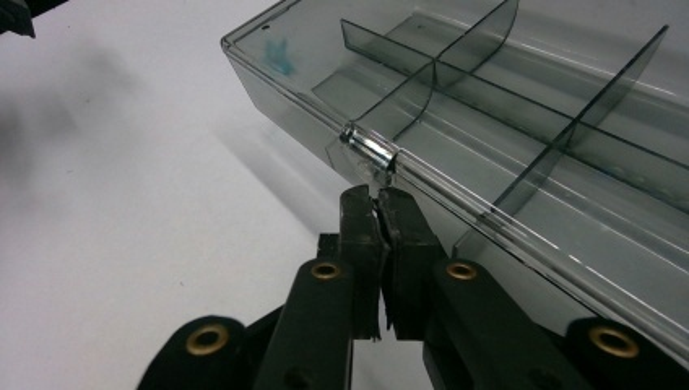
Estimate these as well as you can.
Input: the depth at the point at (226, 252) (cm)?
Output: The depth is 14.9 centimetres.
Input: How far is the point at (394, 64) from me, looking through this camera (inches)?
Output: Estimated at 6.7 inches.
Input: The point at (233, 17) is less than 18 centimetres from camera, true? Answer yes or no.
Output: No
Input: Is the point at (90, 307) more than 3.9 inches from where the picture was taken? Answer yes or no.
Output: Yes
